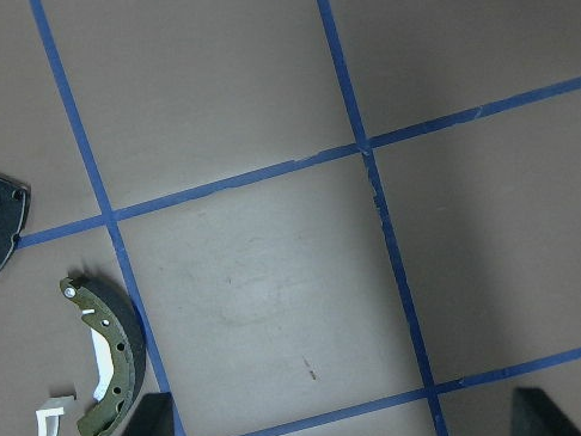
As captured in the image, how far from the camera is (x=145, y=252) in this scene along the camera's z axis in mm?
511

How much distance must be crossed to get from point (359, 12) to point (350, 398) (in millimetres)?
351

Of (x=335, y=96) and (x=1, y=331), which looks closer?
(x=335, y=96)

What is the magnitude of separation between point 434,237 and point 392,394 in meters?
0.15

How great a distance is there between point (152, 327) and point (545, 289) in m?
0.36

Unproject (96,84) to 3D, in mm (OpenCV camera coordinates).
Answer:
(-171, -118, 488)

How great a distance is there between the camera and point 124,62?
1.590 feet

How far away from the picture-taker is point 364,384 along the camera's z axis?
1.718 feet

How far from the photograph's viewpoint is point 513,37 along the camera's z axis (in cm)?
47.0

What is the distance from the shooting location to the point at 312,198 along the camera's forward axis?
0.50 m

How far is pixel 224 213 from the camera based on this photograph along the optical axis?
0.50 m

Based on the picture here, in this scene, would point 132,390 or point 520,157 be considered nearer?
point 520,157

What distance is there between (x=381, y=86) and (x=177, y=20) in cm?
18.6

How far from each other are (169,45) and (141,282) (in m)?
0.21

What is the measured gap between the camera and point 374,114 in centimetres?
48.4

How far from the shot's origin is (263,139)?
1.611 ft

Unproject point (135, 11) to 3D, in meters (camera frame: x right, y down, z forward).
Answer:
(-0.134, -0.179, 0.477)

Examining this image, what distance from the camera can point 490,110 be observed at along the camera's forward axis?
0.48 metres

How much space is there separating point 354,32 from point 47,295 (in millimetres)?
368

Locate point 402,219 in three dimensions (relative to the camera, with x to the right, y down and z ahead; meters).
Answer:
(0.101, 0.001, 0.498)

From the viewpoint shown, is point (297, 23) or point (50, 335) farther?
point (50, 335)
